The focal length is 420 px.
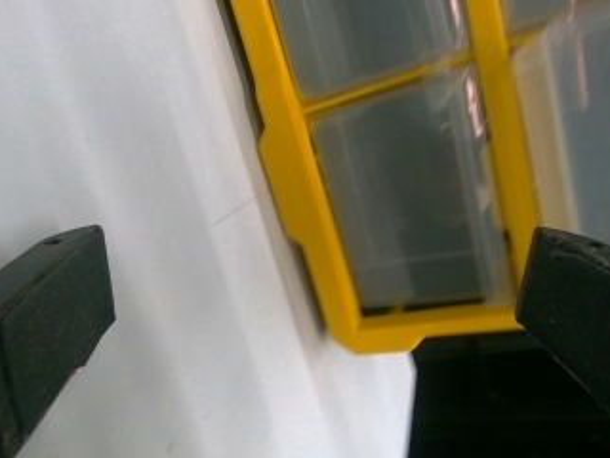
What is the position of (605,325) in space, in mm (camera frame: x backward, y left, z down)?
(-74, -51, 17)

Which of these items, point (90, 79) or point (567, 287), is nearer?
point (567, 287)

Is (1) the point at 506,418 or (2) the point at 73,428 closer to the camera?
(2) the point at 73,428

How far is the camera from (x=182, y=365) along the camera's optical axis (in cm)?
13.5

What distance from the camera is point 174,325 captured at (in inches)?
5.32

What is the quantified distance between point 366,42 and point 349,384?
20.8cm

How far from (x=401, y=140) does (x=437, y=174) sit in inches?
0.93

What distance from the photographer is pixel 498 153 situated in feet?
0.617

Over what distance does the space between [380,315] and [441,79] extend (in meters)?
0.125

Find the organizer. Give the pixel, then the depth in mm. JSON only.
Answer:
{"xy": [391, 172], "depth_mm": 208}

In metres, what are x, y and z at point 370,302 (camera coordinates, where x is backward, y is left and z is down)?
(-0.234, -0.036, 0.041)

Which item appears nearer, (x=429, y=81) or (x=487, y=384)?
(x=429, y=81)

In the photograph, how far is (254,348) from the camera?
0.179 metres

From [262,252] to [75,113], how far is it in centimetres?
10.8

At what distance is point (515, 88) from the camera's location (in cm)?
17.9

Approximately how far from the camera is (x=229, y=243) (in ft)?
0.575

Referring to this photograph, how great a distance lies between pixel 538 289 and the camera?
87 mm

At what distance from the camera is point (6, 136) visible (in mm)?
93
